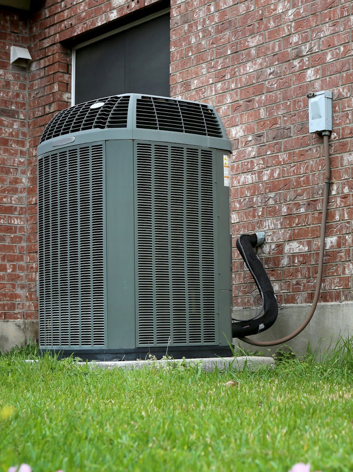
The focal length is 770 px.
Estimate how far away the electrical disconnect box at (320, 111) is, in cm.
551.2
